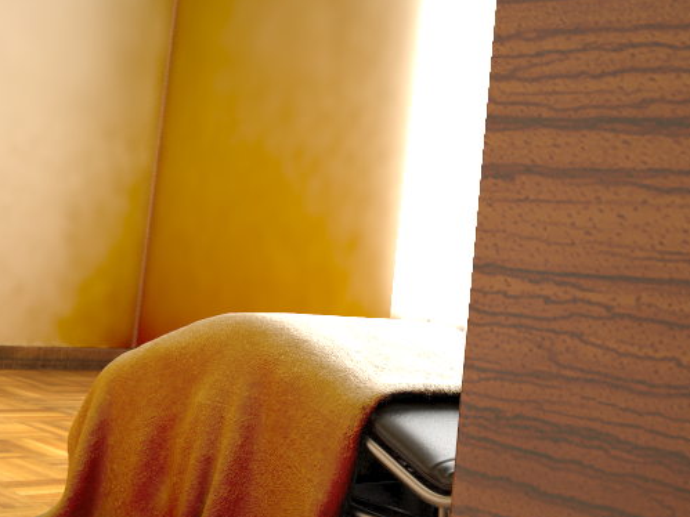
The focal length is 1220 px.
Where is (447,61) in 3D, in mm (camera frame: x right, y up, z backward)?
(377, 724, -4457)

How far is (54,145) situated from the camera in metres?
5.43

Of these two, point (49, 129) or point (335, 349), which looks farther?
point (49, 129)

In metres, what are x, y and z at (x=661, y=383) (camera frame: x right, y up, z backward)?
(0.06, -0.02, -0.22)

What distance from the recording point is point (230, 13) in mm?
5514

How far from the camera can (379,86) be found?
4.81m

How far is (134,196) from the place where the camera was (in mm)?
5752

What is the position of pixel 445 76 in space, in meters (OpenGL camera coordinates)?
(0.37, 0.67, -4.46)

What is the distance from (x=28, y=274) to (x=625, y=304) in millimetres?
5367

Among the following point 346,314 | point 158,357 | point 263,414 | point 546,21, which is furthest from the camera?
point 346,314

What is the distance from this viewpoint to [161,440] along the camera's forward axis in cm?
247

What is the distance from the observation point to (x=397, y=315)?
4.55 meters

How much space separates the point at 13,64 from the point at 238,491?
137 inches

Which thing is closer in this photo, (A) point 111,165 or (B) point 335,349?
(B) point 335,349

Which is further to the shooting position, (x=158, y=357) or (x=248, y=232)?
(x=248, y=232)

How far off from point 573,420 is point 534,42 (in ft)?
0.24

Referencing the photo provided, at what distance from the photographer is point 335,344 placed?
2.28 metres

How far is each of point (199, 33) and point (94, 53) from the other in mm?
500

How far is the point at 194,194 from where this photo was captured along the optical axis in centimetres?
559

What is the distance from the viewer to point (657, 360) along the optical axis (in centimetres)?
22

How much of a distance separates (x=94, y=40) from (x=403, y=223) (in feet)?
6.17

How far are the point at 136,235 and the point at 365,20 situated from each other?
1635 millimetres

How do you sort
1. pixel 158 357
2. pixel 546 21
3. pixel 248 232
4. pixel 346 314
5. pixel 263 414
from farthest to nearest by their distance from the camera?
pixel 248 232, pixel 346 314, pixel 158 357, pixel 263 414, pixel 546 21
